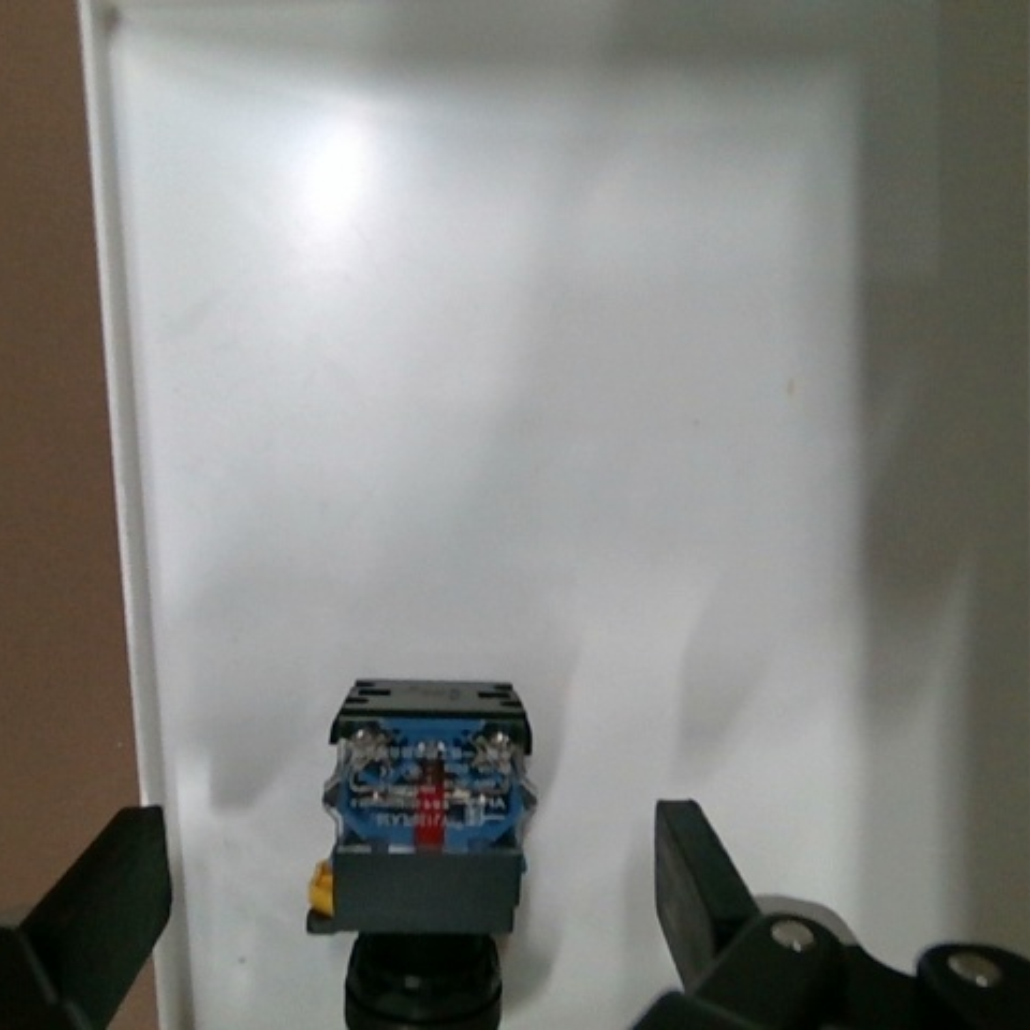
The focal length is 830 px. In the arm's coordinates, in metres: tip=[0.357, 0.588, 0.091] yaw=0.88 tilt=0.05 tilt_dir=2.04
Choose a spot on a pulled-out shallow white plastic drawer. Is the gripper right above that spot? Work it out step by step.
Pulled-out shallow white plastic drawer: pixel (631, 389)
Where the gripper would land: (411, 820)
Error right in the picture ≈ 0.056 m
Error up in the picture ≈ 0.088 m
Picture right, in the arm's axes = (cos(yaw), sin(yaw)) = (cos(0.88), sin(0.88)) = (0.637, 0.771)
Picture up, in the arm's axes = (-sin(yaw), cos(yaw)) = (-0.771, 0.637)
Move = error right × picture right + error up × picture up = 0.056 × (0.637, 0.771) + 0.088 × (-0.771, 0.637) = (-0.032, 0.099) m
Target = tip + move = (0.357, 0.588) + (-0.032, 0.099) = (0.325, 0.687) m
Distance to move = √((-0.032)² + 0.099²) = 0.104 m
Lined up (within 0.02 m)? 0.104 ≥ 0.02, so no
